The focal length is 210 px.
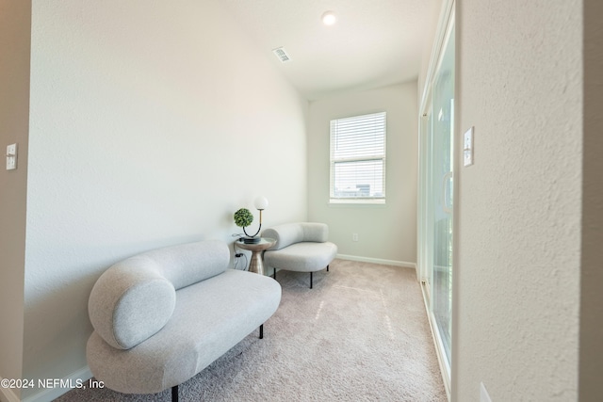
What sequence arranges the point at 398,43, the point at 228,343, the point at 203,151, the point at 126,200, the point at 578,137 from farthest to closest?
the point at 398,43 → the point at 203,151 → the point at 126,200 → the point at 228,343 → the point at 578,137

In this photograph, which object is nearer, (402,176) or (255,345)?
(255,345)

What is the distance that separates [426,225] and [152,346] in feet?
8.56

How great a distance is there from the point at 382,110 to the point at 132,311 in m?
3.65

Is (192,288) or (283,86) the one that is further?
(283,86)

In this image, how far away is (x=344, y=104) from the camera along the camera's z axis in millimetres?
3592

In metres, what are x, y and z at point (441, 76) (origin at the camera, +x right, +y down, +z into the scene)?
(1.10, -0.98, 1.68)

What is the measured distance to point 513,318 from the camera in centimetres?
52

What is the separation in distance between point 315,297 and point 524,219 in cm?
207

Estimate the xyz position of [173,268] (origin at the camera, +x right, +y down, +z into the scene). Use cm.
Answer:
(-85, 45, 143)

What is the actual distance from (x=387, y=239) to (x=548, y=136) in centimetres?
313

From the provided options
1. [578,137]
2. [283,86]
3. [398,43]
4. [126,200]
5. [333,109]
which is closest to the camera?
[578,137]

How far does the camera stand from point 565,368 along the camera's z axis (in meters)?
0.36

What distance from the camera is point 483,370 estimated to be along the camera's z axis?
674 millimetres

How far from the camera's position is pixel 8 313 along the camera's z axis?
1121 millimetres

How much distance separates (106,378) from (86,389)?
506 millimetres

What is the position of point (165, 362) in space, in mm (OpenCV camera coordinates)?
(-570, 678, 897)

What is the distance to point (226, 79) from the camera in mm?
2176

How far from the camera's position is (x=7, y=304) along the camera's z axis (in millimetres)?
1131

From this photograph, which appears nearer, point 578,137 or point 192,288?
point 578,137

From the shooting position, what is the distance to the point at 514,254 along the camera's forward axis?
1.70ft

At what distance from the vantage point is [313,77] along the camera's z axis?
3.13 metres

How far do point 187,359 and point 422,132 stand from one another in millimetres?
2972
